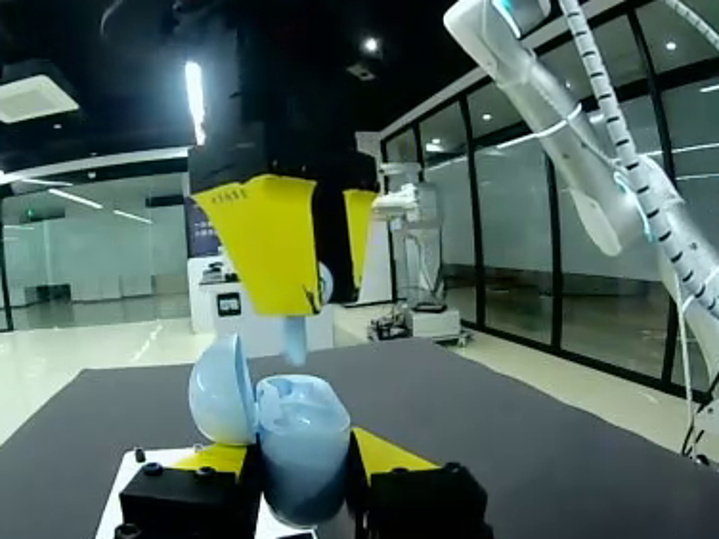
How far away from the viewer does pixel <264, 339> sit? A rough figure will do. Looks like 8ft.
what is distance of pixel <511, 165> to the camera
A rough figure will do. Looks like 10ft.
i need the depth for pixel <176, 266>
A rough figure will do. Estimated at 15ft.
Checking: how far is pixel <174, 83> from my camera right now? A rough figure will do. It's roughly 10ft from the lens.
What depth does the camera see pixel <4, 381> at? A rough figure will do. I'd say 7ft.
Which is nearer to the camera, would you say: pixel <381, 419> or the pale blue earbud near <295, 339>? The pale blue earbud near <295, 339>, it seems.
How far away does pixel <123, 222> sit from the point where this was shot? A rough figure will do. Somewhere near 14ft.
